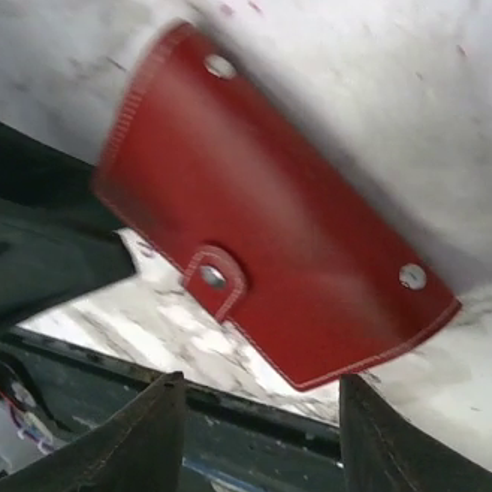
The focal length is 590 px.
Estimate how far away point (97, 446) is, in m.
0.096
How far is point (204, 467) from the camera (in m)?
0.383
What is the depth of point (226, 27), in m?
0.151
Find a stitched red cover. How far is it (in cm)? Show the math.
Pixel: (277, 246)
Endpoints: (129, 90), (385, 360)
Apparent span = sqrt((385 - 129)^2 + (360 - 90)^2) = 372 px
Physical span: about 10.3 cm
Distance from the camera = focal length * physical span / apparent span = 590 * 10.3 / 372 = 16.3 cm
